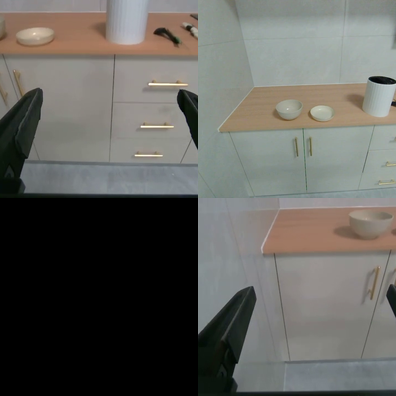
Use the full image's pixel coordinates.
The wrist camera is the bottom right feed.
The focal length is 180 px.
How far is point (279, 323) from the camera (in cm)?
77.1
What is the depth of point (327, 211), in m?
0.943
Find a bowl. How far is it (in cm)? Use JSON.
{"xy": [371, 223], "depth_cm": 53.5}
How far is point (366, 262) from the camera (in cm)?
61.3
